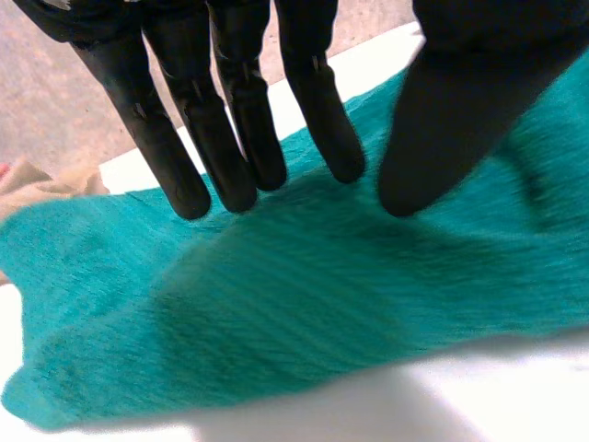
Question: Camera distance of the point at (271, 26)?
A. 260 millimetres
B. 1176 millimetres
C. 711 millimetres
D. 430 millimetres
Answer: C

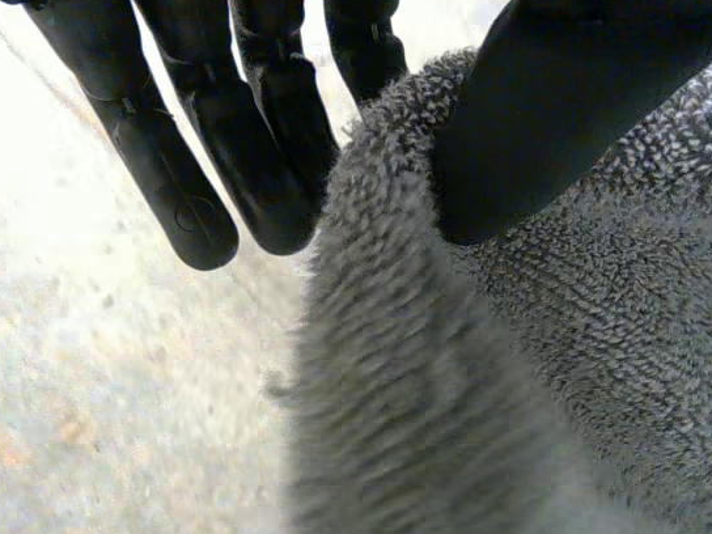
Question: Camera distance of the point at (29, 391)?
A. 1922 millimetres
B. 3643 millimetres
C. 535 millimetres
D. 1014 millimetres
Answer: C

